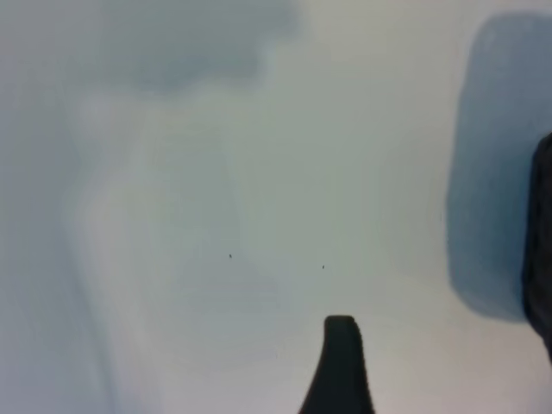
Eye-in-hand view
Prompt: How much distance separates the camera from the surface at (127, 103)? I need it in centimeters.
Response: Approx. 28.6 centimetres.

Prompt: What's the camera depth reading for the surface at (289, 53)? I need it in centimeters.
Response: Approx. 29.8 centimetres.

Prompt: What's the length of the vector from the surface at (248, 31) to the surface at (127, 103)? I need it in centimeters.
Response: Approx. 9.2 centimetres.

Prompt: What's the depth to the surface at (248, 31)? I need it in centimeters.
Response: Approx. 29.4 centimetres.

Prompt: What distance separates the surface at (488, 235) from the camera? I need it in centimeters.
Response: Approx. 33.0 centimetres.

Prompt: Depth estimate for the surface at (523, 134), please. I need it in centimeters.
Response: Approx. 32.9 centimetres.

